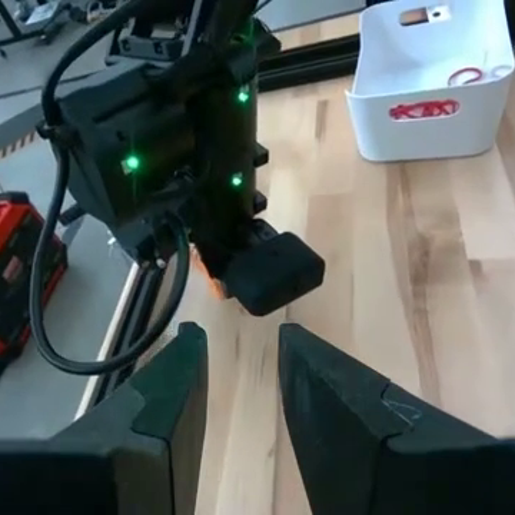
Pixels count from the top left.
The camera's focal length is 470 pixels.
fingertip line-up move for the white basket at pixel <428, 93>: right by 188 millimeters, then up by 56 millimeters
the white basket at pixel <428, 93> approach depth from the jaw tips: 334 millimeters
